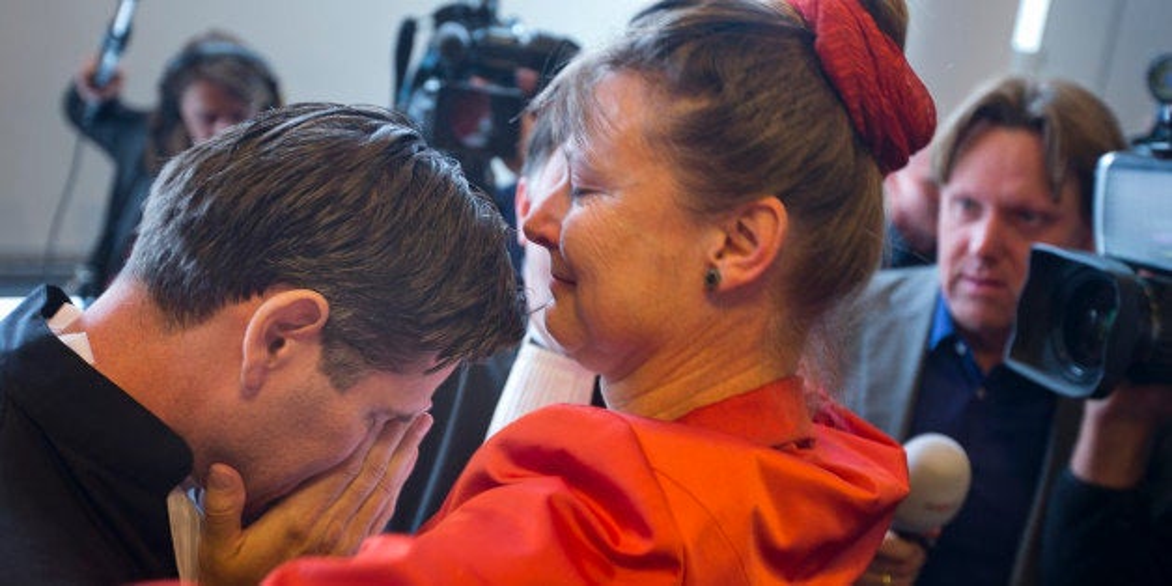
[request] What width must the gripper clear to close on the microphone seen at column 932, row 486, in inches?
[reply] Maybe 1.8 in.
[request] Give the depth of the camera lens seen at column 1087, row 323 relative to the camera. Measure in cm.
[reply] Its depth is about 166.0 cm.
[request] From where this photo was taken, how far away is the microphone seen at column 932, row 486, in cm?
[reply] Approximately 149.4 cm.
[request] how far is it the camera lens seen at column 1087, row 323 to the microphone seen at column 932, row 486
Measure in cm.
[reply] That's roughly 26.7 cm.
